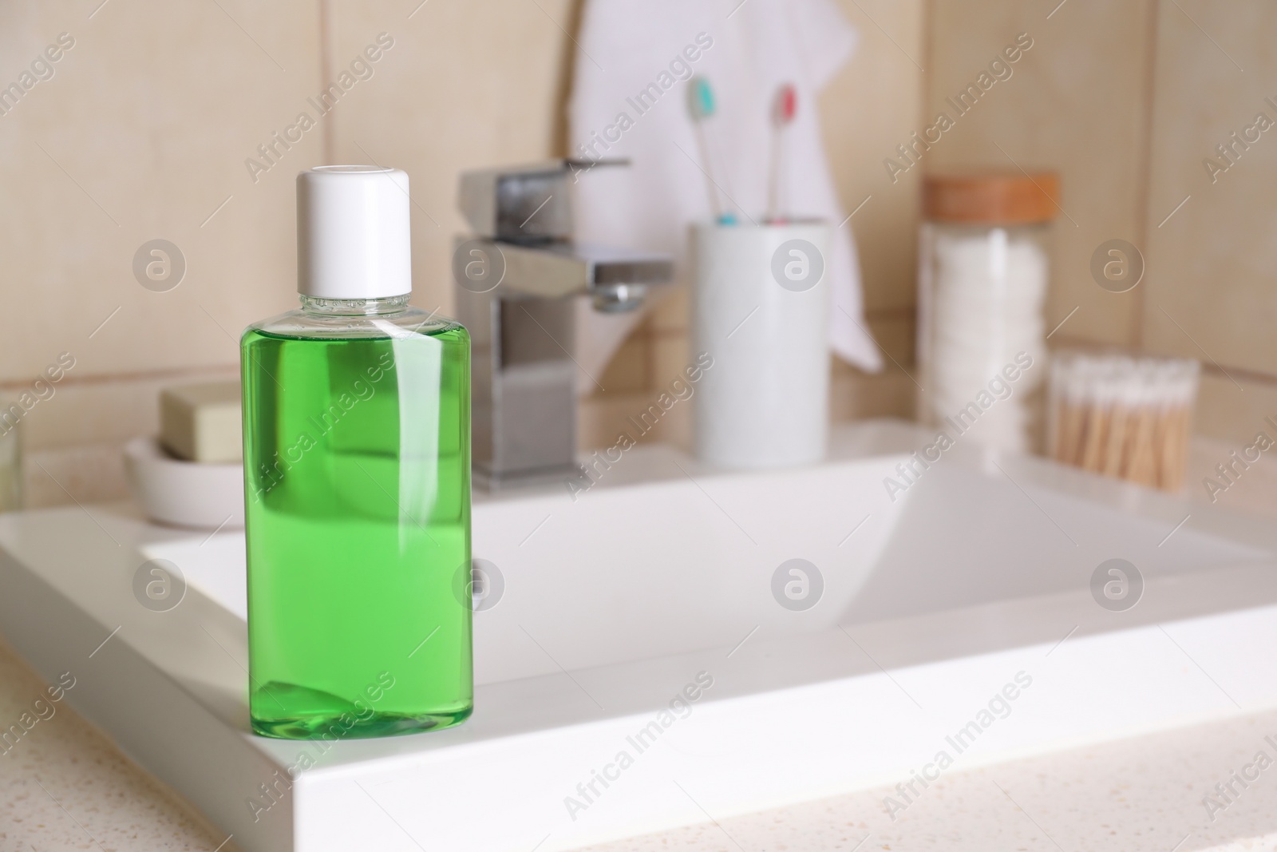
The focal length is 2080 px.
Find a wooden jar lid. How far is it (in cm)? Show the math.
Pixel: (991, 197)
Opposite edges: (923, 198), (1059, 194)
Size in the image = √((1059 - 923)² + (198 - 194)²) = 136 px
True size ≈ 6.4 cm
Distance from the camera = focal length · true size / size in the image = 2080 · 6.4 / 136 = 97.9 cm
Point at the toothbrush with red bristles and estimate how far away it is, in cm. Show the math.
Pixel: (778, 138)
Opposite edges: (772, 221), (785, 83)
Size in the image = √((785 - 772)² + (221 - 83)²) = 139 px
True size ≈ 6.6 cm
Distance from the camera = focal length · true size / size in the image = 2080 · 6.6 / 139 = 98.8 cm
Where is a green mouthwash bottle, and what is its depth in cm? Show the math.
Pixel: (355, 481)
Opposite edges: (351, 166), (359, 734)
Size in the image = √((359 - 351)² + (734 - 166)²) = 568 px
True size ≈ 17.6 cm
Distance from the camera = focal length · true size / size in the image = 2080 · 17.6 / 568 = 64.5 cm
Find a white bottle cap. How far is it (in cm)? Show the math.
Pixel: (354, 232)
Opposite edges: (348, 166), (359, 298)
Size in the image = √((359 - 348)² + (298 - 166)²) = 132 px
True size ≈ 4.1 cm
Distance from the camera = focal length · true size / size in the image = 2080 · 4.1 / 132 = 64.6 cm
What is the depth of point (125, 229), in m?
0.92
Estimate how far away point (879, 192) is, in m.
1.11
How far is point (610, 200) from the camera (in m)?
1.00
